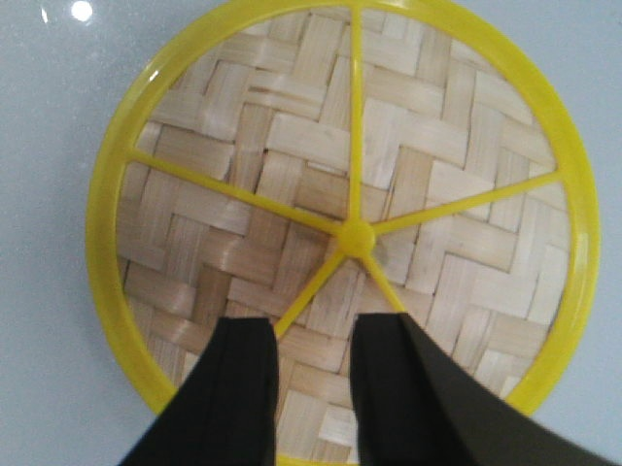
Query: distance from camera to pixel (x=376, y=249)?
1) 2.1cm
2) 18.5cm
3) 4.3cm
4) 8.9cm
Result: 2) 18.5cm
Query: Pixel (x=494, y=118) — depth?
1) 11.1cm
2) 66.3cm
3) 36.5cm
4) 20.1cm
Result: 4) 20.1cm
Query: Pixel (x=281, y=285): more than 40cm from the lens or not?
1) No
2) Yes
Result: 1) No
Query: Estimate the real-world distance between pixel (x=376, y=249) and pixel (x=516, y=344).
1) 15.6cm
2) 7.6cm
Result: 2) 7.6cm
